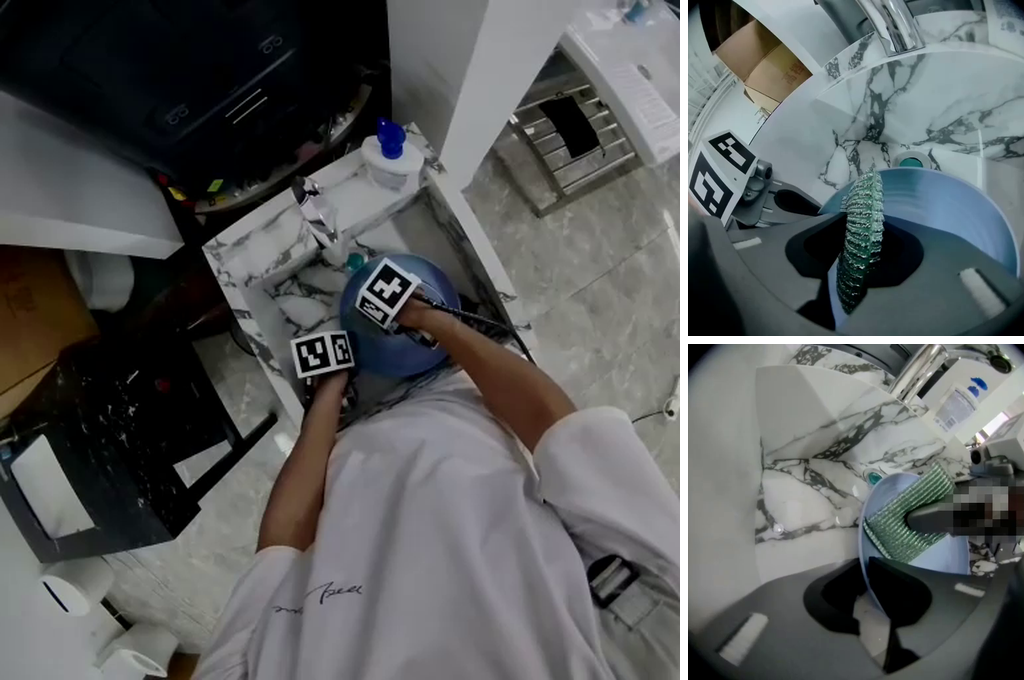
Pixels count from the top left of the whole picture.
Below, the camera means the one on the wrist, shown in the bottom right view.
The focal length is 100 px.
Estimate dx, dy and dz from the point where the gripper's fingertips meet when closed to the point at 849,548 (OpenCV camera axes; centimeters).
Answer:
(-2.3, -0.7, 0.6)

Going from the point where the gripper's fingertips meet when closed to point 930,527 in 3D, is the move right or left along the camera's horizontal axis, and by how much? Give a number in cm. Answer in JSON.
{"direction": "right", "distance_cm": 5.6}

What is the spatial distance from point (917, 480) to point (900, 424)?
0.112m

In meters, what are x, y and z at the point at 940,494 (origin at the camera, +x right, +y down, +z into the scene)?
(0.096, -0.021, 0.090)

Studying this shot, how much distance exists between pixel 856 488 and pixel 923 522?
11.1 cm

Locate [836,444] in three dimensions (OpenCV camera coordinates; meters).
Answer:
(-0.033, -0.107, 0.139)

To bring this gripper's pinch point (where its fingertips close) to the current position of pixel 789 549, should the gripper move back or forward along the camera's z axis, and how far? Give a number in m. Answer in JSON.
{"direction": "back", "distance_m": 0.019}

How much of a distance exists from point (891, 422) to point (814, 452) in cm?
13.3

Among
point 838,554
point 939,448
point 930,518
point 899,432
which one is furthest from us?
point 939,448

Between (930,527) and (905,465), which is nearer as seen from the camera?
(930,527)

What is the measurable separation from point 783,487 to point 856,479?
11.4 centimetres

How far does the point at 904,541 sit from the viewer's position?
0.350 feet

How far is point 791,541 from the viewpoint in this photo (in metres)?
0.094

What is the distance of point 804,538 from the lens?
102 mm

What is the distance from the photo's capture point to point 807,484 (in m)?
0.129

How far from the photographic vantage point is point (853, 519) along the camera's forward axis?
134 millimetres

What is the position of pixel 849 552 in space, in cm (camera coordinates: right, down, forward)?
(-0.8, 4.8, 11.4)

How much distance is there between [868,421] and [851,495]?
0.114 meters

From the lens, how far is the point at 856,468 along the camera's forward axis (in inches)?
7.07

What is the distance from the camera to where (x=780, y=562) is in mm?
82

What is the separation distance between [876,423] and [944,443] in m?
0.203

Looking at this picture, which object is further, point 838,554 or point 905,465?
point 905,465

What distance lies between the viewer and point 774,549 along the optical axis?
0.276ft

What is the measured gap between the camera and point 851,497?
0.147m

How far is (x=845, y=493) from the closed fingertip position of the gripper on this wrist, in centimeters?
9.3

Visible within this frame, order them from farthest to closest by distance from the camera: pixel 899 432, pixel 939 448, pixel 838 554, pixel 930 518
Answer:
pixel 939 448 > pixel 899 432 > pixel 838 554 > pixel 930 518

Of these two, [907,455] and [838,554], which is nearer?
[838,554]
